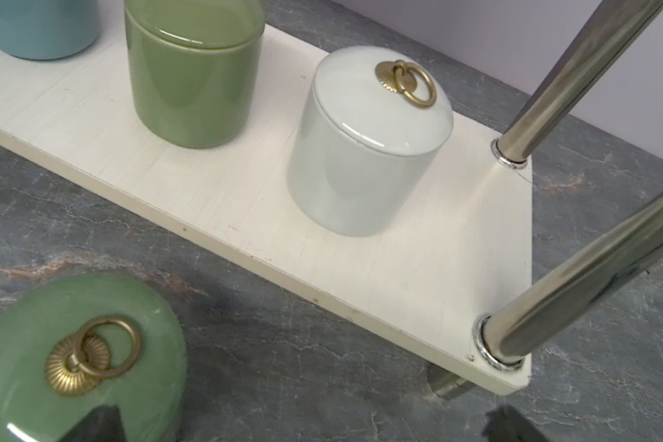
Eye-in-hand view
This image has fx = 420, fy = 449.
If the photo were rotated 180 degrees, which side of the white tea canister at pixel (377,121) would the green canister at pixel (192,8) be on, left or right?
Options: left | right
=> right
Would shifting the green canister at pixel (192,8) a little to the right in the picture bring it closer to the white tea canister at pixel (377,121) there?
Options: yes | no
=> yes
